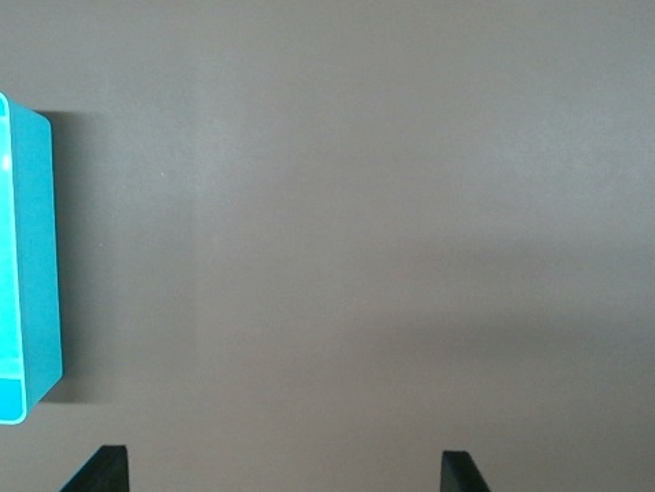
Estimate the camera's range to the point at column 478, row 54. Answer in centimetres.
59.1cm

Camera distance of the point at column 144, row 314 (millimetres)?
606mm

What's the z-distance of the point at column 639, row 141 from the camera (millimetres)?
603mm

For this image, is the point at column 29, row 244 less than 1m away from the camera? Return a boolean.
true

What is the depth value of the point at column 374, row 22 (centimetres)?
58.5cm

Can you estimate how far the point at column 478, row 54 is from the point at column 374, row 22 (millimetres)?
118mm

